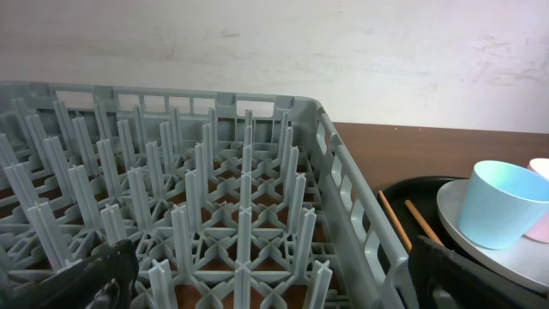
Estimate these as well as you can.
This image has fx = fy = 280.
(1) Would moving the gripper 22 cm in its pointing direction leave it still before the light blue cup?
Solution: No.
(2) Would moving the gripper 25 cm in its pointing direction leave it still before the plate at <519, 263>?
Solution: No.
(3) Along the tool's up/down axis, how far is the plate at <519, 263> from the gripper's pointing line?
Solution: Down: 17.5 cm.
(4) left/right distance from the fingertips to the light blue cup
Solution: Right: 24.0 cm.
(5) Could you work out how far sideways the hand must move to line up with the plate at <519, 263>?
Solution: Right: 27.7 cm.
